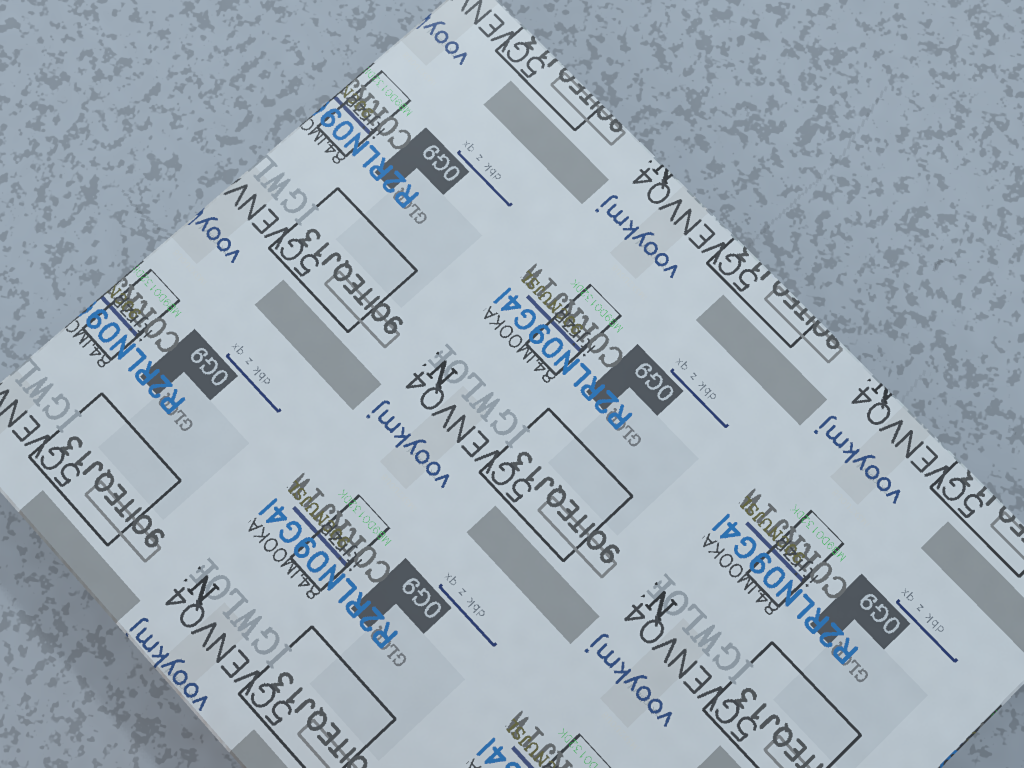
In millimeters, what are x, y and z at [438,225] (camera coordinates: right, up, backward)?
(-18, 39, -394)

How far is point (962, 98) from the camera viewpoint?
0.43 metres

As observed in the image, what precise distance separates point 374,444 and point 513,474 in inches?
1.32

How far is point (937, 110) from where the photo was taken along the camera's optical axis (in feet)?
1.42

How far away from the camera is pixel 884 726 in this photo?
370 millimetres

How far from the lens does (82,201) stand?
1.398 ft

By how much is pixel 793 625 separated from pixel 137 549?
153 millimetres

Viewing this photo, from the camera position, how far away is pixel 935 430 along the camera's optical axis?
415mm

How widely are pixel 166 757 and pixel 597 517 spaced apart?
12.2 cm

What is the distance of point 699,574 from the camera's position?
1.237 feet

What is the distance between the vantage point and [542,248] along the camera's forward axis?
39.3 centimetres

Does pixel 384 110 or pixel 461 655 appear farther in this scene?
pixel 384 110

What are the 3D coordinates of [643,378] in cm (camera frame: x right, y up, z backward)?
(3.1, 0.1, -38.7)

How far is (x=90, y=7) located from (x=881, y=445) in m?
0.24

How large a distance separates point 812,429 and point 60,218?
0.661ft

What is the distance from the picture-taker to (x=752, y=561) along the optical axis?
14.88 inches

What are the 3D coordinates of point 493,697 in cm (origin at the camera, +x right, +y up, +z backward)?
(-0.4, -7.2, -37.1)

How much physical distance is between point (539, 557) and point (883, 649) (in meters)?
0.08

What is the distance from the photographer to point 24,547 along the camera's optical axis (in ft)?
1.33
